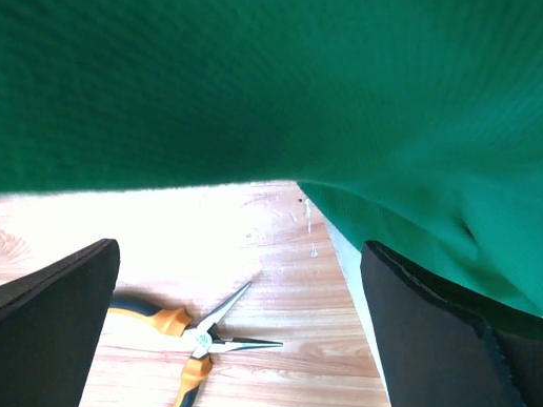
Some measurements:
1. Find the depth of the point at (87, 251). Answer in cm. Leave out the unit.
12.8
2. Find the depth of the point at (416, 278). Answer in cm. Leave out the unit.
10.9
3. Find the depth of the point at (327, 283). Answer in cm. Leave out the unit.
28.3
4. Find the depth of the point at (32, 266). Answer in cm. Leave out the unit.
34.5
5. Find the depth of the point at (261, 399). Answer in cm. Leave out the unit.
30.8
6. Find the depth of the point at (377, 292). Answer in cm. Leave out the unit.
13.4
